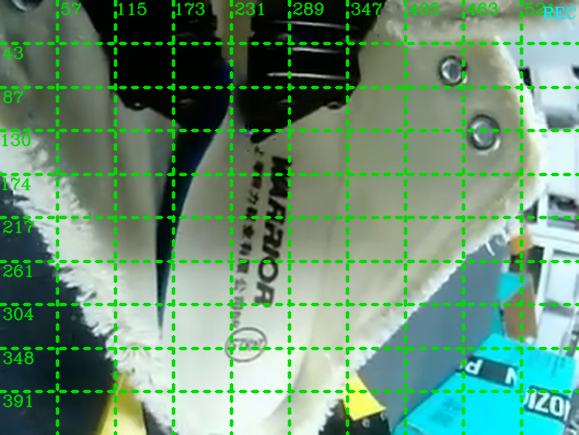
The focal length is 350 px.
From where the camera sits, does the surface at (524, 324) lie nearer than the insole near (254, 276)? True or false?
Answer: False
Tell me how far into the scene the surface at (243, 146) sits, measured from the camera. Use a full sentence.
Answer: In camera coordinates, the surface at (243, 146) has a depth of 10.6 cm.
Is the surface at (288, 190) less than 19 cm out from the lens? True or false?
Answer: True
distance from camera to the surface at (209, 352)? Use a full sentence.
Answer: The camera is separated from the surface at (209, 352) by 10.2 cm.
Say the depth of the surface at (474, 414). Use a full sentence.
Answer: From the lens, the surface at (474, 414) is about 25.4 cm away.
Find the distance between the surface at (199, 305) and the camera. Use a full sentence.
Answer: Relative to the camera, the surface at (199, 305) sits at a depth of 10.0 cm.
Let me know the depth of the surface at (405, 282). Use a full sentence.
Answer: Measured from the camera, the surface at (405, 282) is 9.5 cm away.
